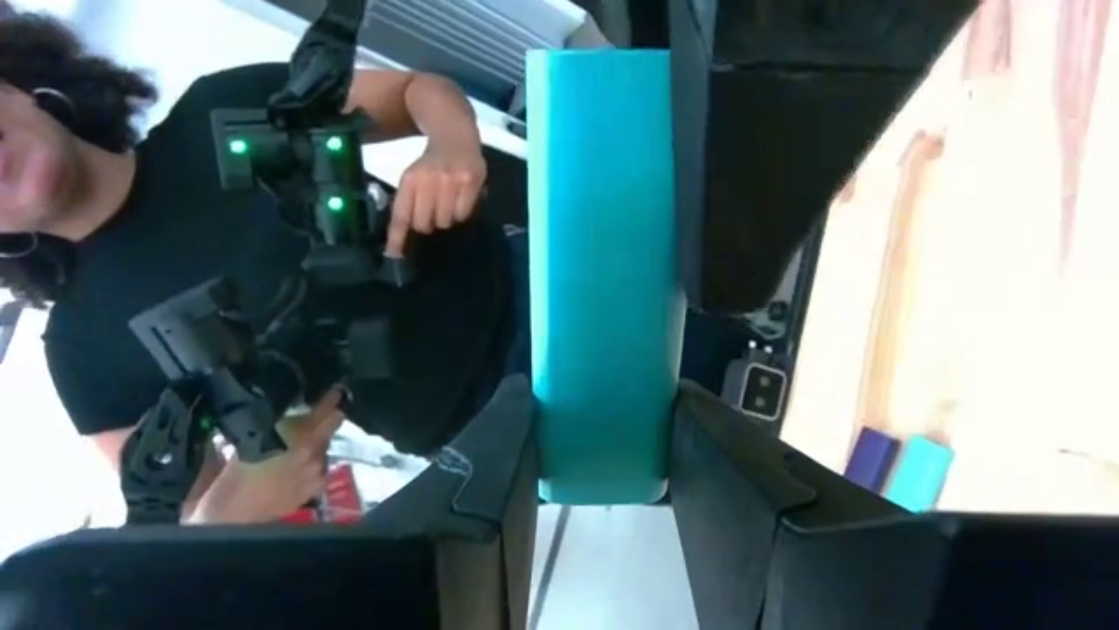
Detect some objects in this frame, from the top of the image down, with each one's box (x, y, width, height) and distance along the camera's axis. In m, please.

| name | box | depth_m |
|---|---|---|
| turquoise block | [526, 49, 159, 455] | 0.089 |
| purple block | [844, 427, 56, 67] | 0.406 |
| turquoise block | [885, 436, 68, 77] | 0.376 |

